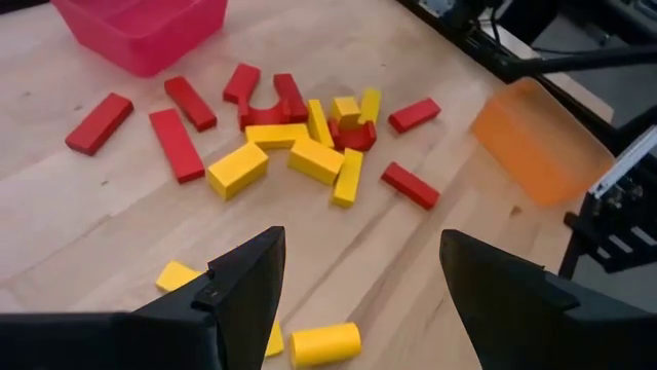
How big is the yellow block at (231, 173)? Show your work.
Actual size ≈ 6.7 cm
Opposite edges: (212, 187), (263, 151)
Size in pixels = √((263 − 212)² + (187 − 151)²) = 62 px
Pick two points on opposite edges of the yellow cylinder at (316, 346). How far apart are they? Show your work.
Actual size ≈ 6.2 cm
Opposite edges: (291, 351), (360, 339)
Size in pixels = √((360 − 291)² + (351 − 339)²) = 70 px
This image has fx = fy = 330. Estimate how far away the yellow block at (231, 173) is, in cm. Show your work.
Distance = focal length × actual size / size in pixels = 330 × 6.7 / 62 = 35.7 cm
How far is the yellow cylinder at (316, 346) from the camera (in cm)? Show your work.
Distance = focal length × actual size / size in pixels = 330 × 6.2 / 70 = 29.2 cm
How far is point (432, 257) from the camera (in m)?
0.398
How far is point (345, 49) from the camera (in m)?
0.543
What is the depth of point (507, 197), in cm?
48.2
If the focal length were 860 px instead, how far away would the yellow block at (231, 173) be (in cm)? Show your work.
Distance = focal length × actual size / size in pixels = 860 × 6.7 / 62 = 92.9 cm
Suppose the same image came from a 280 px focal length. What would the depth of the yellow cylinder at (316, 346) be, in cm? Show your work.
Distance = focal length × actual size / size in pixels = 280 × 6.2 / 70 = 24.8 cm
